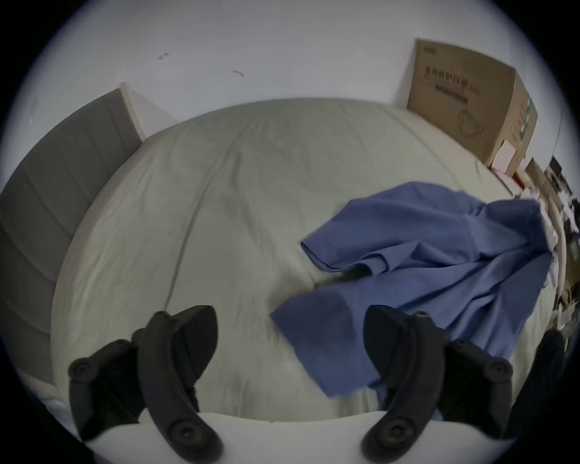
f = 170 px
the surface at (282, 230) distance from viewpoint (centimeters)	22.5
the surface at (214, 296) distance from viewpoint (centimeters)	16.8
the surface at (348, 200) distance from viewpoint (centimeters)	27.0
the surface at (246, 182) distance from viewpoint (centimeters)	28.4
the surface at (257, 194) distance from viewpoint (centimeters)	26.7
